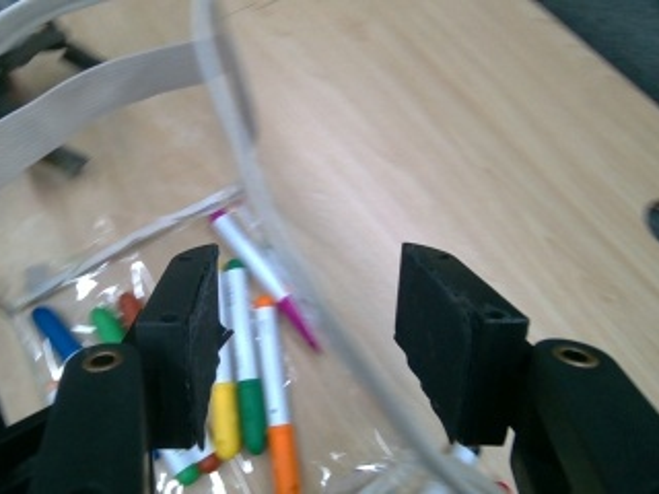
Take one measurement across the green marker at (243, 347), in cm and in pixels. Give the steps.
Actual size ≈ 13.3 cm
Edges: (233, 260), (257, 454)
Apparent size = sqrt((257 - 233)^2 + (454 - 260)^2) = 195 px
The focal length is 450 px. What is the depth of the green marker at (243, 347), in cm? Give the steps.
Distance from the camera = focal length * actual size / apparent size = 450 * 13.3 / 195 = 30.7 cm
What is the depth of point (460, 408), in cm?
7.4
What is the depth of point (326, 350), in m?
0.322
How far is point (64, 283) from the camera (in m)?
0.335
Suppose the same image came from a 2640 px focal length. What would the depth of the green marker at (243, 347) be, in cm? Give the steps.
Distance from the camera = focal length * actual size / apparent size = 2640 * 13.3 / 195 = 180.1 cm
